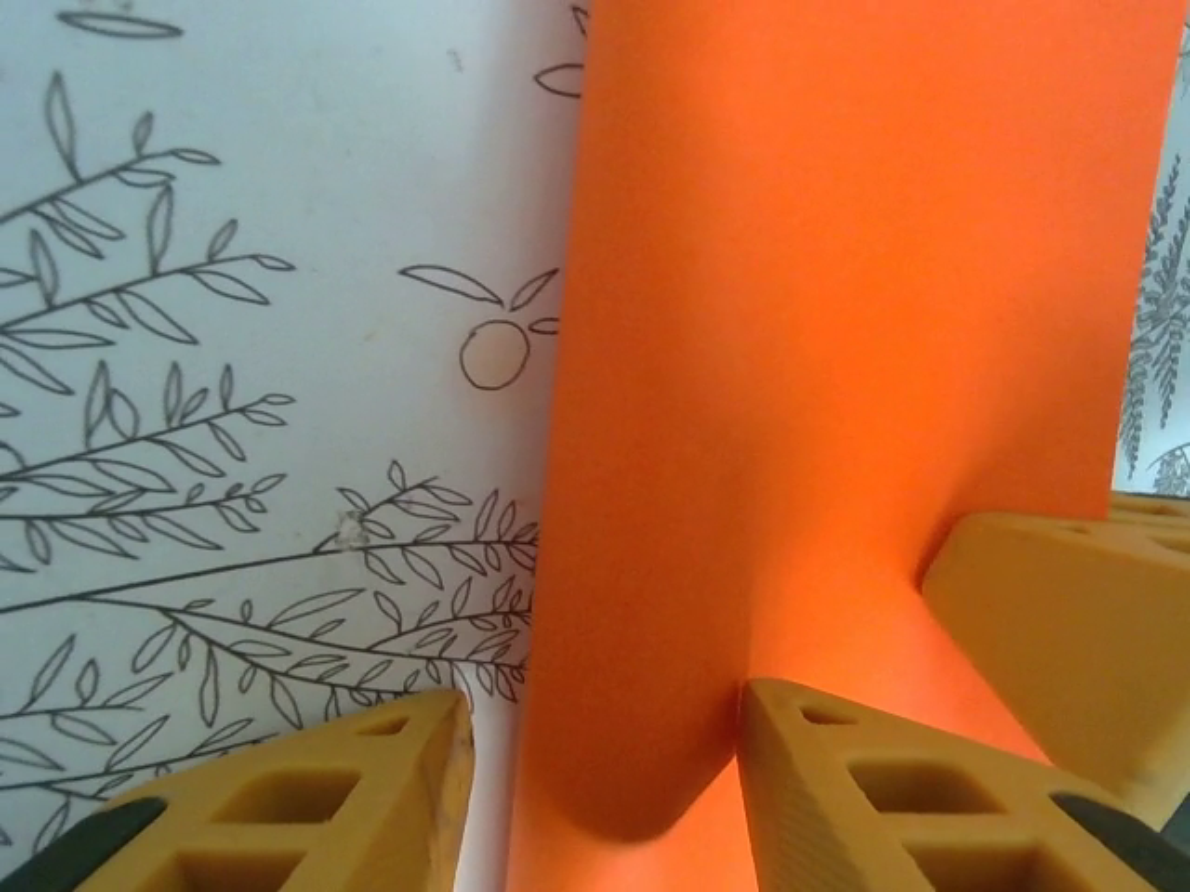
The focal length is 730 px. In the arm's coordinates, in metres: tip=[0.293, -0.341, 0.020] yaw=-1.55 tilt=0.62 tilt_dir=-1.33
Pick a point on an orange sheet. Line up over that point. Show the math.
Orange sheet: pixel (852, 270)
Where the gripper would land: (602, 718)
Error right in the picture ≈ 0.032 m
Error up in the picture ≈ 0.054 m
Picture right, in the arm's axes = (cos(yaw), sin(yaw)) = (cos(-1.55), sin(-1.55)) = (0.021, -1.000)
Picture up, in the arm's axes = (-sin(yaw), cos(yaw)) = (1.000, 0.021)
Move = error right · picture right + error up · picture up = 0.032 · (0.021, -1.000) + 0.054 · (1.000, 0.021) = (0.055, -0.031) m
New position = tip + move = (0.293, -0.341) + (0.055, -0.031) = (0.348, -0.372) m
Length of the move = √(0.055² + (-0.031)²) = 0.063 m
Lined up before moving (within 0.02 m)? 0.063 ≥ 0.02, so no
